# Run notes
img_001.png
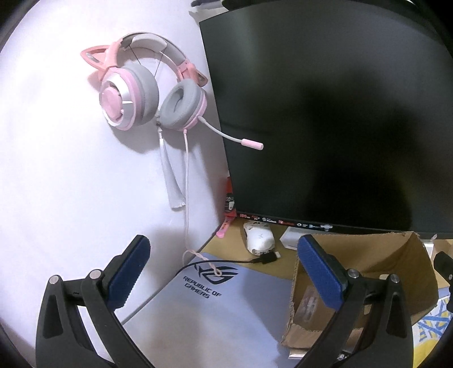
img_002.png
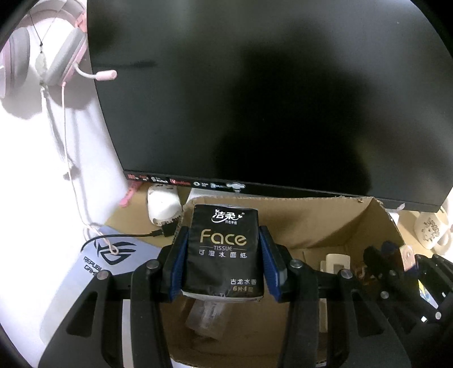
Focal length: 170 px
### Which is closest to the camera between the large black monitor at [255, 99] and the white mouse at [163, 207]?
the large black monitor

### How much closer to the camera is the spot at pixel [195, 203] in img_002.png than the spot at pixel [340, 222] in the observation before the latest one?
2.4 inches

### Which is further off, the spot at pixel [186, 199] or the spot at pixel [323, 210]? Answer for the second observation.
the spot at pixel [186, 199]

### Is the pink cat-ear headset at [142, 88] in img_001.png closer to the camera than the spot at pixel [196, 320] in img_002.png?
no

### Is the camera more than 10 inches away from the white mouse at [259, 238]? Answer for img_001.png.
yes

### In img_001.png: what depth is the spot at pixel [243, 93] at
8.5 inches

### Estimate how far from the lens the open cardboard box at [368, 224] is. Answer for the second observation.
6.8 inches

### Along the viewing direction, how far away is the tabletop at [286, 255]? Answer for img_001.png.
13.3 inches

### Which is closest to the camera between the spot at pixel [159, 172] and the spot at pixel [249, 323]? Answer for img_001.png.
the spot at pixel [249, 323]

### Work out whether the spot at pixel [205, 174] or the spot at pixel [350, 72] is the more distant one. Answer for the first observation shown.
the spot at pixel [205, 174]

